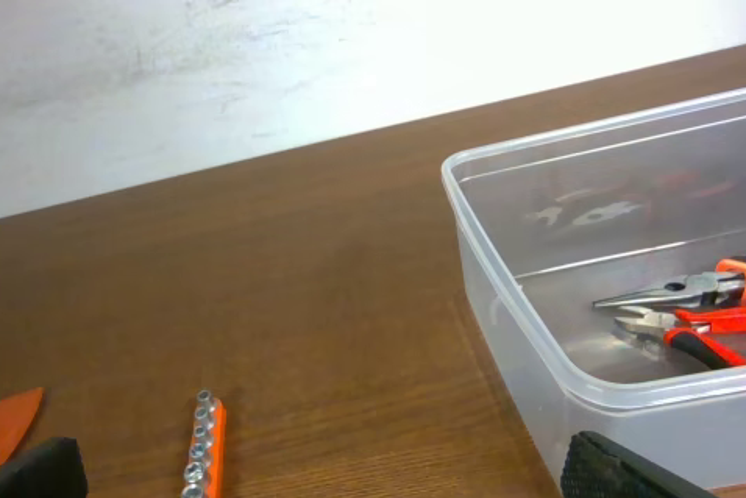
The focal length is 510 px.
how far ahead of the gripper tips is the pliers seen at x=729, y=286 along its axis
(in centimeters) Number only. 18.8
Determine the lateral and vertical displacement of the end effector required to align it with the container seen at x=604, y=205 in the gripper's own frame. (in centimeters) 17.7 to the right; 2.5 down
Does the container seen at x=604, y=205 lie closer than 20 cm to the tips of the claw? no
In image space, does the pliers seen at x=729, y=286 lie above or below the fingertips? above
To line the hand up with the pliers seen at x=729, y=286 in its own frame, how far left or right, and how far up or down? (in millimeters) 232 to the right; 57 down
